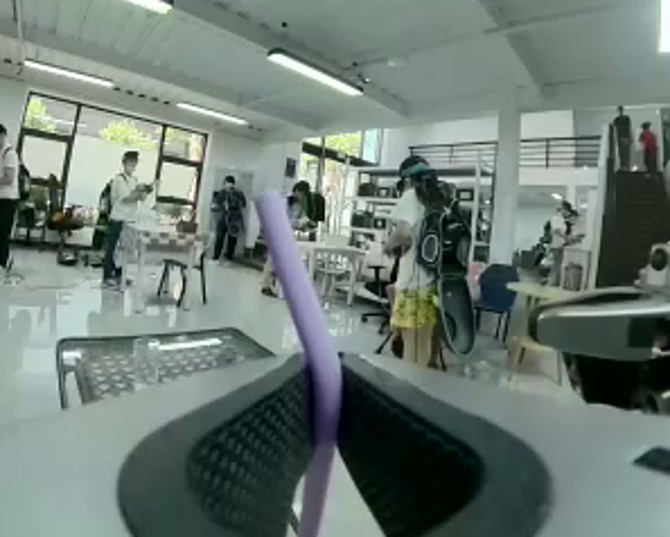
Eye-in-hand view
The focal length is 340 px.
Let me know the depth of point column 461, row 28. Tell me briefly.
Point column 461, row 28 lies at roughly 2389 mm from the camera.
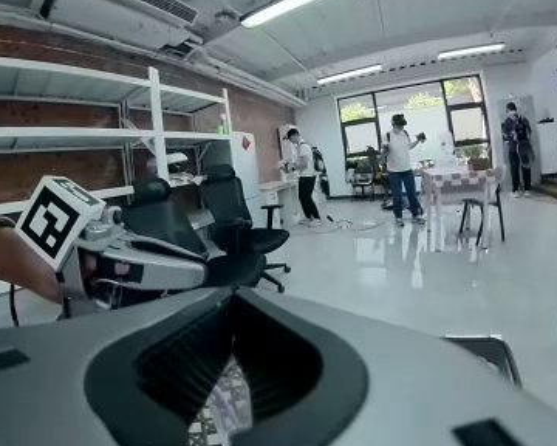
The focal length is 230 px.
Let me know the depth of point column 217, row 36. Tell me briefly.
Point column 217, row 36 lies at roughly 2198 mm from the camera.
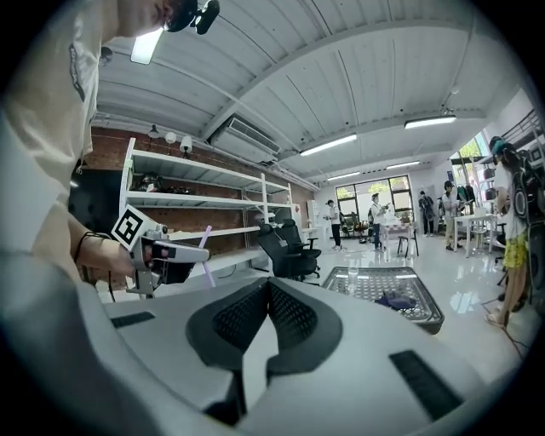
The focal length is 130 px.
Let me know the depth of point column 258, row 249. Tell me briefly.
Point column 258, row 249 lies at roughly 2419 mm from the camera.
